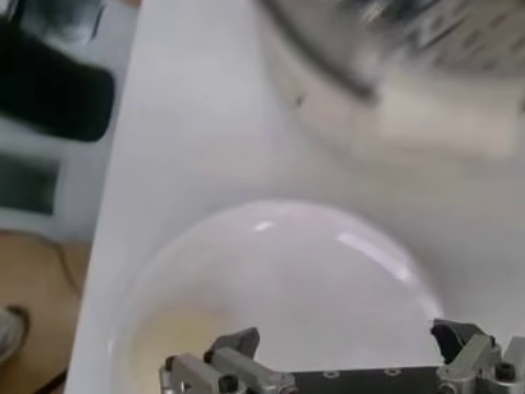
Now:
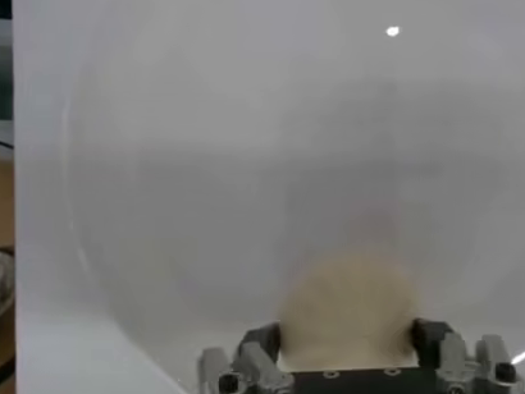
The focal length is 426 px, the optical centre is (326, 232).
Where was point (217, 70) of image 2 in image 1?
[203, 303]
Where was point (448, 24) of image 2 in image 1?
[344, 289]
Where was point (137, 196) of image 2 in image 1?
[143, 371]
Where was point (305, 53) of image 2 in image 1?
[257, 297]
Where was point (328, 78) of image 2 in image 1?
[268, 313]
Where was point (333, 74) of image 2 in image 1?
[272, 311]
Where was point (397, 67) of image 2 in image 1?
[311, 310]
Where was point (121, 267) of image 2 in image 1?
out of view
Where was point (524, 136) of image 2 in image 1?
[383, 360]
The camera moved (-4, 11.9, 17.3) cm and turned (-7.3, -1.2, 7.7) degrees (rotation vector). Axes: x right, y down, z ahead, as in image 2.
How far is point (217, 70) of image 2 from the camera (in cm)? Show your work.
Match in image 1: (203, 303)
Lens distortion: small
Corrected for the turn = (203, 303) rotated by (7.3, 1.2, -7.7) degrees = (221, 263)
Parallax in y = 263 - 70 = 193 px
Pixels from centre = 263 - 232 = 31 px
Depth = (focal length * move down - pixels from centre * move ahead) / parallax = (426 * 11.9 - 31 * 17.3) / 193 = (5069.4 - 536.3) / 193 = 4533.1 / 193 = 23.5 cm
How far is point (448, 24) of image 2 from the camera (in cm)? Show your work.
Match in image 1: (344, 289)
Lens distortion: small
Corrected for the turn = (344, 289) rotated by (7.3, 1.2, -7.7) degrees = (357, 231)
Parallax in y = 231 - 24 = 207 px
Pixels from centre = 231 - 232 = -1 px
Depth = (focal length * move down - pixels from centre * move ahead) / parallax = (426 * 11.9 - (-1) * 17.3) / 207 = (5069.4 - (-17.3)) / 207 = 5086.7 / 207 = 24.6 cm
